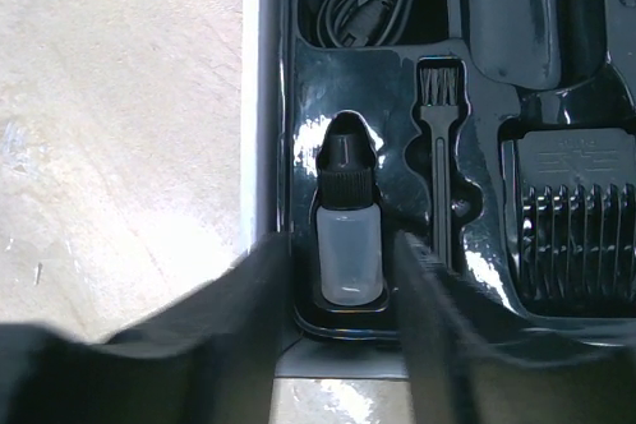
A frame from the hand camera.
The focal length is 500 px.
### Is the glossy black insert seen at <488, 113> or the oil bottle seen at <348, 239> nearer my end effector?
the oil bottle

